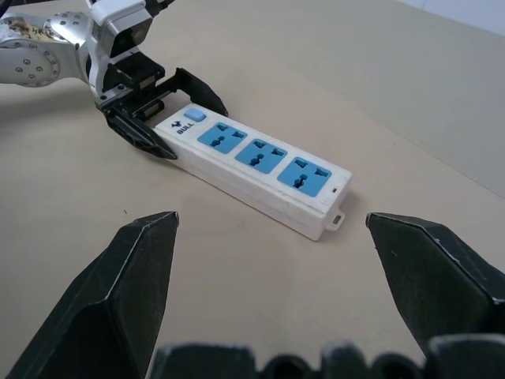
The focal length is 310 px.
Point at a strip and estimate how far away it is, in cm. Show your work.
Pixel: (261, 170)
Endpoints: (236, 198), (268, 135)
Span in pixels = sqrt((268 - 236)^2 + (198 - 135)^2) = 71 px
Actual span: about 6.3 cm
Distance = focal length * actual span / span in pixels = 310 * 6.3 / 71 = 27.5 cm
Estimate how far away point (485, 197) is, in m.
0.289
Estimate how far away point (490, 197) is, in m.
0.290
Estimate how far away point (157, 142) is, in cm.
27.5
